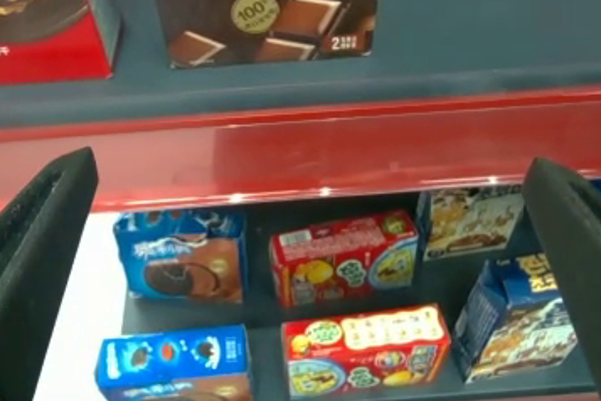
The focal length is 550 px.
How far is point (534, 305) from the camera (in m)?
0.410
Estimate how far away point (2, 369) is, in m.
0.084
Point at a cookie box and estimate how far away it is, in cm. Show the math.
Location: (372, 349)
Opposite edges: (286, 361), (449, 341)
Span in pixels = √((449 - 286)² + (361 - 341)²) = 164 px
Real span ≈ 13.7 cm
Depth = focal length · real span / span in pixels = 550 · 13.7 / 164 = 45.9 cm
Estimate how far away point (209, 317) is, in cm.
56.2
